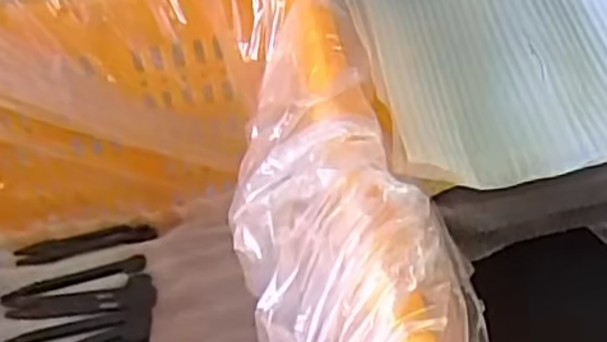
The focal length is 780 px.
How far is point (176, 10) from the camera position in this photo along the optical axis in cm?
49.0

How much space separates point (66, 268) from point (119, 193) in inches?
2.49

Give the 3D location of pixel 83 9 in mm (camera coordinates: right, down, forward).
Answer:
(-129, -97, 483)

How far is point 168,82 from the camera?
21.27 inches

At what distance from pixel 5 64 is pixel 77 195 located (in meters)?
0.145

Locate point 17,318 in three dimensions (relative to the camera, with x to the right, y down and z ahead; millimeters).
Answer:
(-189, 97, 577)

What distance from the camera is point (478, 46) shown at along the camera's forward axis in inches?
18.81

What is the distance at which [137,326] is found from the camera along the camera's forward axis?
0.565 metres

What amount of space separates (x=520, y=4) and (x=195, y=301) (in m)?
0.304

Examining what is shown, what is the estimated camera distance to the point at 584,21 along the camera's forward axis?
19.19 inches

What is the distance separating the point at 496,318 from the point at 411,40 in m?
0.185

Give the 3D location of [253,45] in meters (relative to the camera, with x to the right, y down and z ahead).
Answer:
(-0.031, -0.081, 0.507)

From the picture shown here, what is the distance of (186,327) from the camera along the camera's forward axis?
1.844 ft

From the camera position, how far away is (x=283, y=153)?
421 millimetres

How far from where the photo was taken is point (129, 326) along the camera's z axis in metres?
0.565

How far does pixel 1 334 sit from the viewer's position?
0.570 meters
